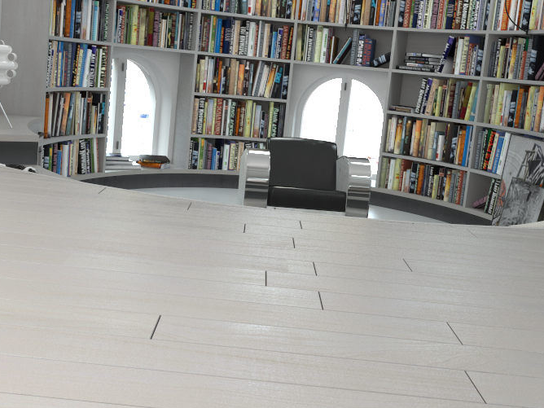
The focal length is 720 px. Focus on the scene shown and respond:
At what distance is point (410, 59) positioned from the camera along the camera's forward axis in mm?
6571

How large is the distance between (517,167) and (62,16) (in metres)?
3.63

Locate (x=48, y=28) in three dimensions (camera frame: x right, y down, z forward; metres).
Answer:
(-1.60, -1.25, 5.03)

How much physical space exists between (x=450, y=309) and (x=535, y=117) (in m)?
4.26

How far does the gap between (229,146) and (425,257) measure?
4.87 metres

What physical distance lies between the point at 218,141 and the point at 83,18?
1.88 meters

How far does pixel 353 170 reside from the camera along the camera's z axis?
186 inches

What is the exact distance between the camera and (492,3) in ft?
19.4

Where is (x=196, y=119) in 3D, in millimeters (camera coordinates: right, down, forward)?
(-708, -796, 6725)

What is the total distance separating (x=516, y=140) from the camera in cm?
561

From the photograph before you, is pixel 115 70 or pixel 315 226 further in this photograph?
pixel 115 70

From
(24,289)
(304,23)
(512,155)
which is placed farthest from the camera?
(304,23)

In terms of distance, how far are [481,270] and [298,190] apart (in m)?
2.65

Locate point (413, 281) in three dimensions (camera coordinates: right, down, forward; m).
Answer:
(0.37, 0.20, 1.92)

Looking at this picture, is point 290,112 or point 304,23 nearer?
point 304,23

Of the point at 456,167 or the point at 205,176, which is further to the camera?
the point at 205,176

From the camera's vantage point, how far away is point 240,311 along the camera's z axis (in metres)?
1.55

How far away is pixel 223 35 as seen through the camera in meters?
6.74

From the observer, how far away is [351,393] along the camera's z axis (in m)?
1.22

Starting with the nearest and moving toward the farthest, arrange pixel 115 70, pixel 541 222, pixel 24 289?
1. pixel 24 289
2. pixel 541 222
3. pixel 115 70

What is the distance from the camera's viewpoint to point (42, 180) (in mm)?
2769

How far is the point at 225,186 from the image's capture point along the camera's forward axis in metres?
6.96

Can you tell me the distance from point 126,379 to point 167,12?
5860 mm
